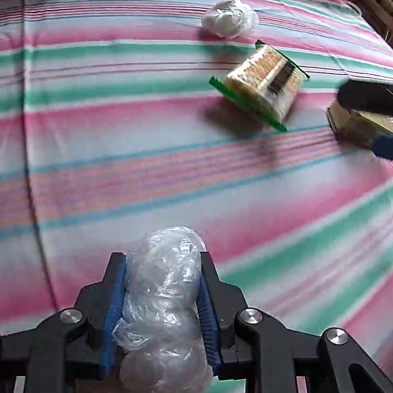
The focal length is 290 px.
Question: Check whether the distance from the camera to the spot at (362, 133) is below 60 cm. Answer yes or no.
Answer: yes

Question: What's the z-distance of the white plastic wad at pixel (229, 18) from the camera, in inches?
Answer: I'd say 9.0 in.

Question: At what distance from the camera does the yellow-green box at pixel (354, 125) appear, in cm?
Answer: Close to 23.1 cm.

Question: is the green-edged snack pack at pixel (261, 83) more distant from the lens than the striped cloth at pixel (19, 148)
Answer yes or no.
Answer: yes

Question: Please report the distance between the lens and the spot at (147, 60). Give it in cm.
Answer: The depth is 19.8 cm.

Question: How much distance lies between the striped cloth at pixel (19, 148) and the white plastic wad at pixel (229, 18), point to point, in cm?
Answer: Straight line: 21.3 cm.

